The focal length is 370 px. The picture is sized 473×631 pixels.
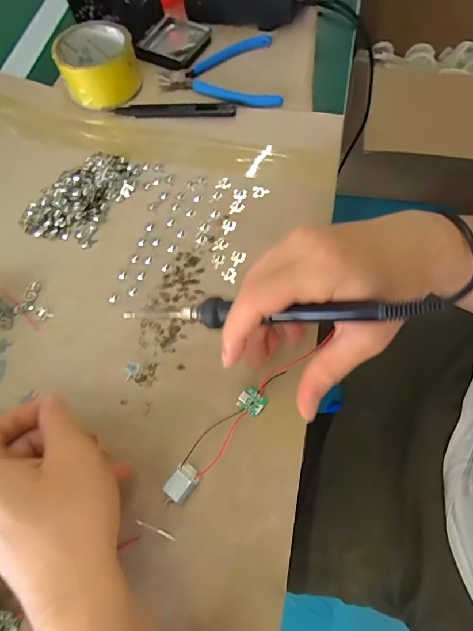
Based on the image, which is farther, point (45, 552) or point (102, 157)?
point (102, 157)

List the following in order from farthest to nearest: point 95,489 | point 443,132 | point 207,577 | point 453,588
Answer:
point 443,132
point 453,588
point 207,577
point 95,489

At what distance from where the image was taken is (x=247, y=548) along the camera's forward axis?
0.263 metres

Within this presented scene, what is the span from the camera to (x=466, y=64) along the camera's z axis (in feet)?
3.773

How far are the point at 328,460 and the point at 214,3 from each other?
1.863 feet

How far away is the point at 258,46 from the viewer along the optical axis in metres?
0.464

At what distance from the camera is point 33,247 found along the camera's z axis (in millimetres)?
367

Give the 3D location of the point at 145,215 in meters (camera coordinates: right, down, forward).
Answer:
(-0.090, -0.100, 0.374)

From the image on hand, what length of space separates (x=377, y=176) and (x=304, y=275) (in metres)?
1.103

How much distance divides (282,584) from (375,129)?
1.236m

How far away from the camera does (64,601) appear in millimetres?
174

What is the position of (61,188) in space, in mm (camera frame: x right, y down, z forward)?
(-180, -131, 386)

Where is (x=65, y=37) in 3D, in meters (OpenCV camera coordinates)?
(-0.195, -0.317, 0.427)

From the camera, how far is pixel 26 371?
12.50 inches

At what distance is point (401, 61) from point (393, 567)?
1375 mm

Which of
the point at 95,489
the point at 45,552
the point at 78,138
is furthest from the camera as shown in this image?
the point at 78,138

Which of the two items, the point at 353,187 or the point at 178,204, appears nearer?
the point at 178,204

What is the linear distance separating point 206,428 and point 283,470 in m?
0.066

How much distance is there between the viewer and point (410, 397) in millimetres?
414

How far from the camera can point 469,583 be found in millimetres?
347

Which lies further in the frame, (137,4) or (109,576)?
(137,4)

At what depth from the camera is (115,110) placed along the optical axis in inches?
16.93

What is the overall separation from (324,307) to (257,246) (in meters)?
0.149
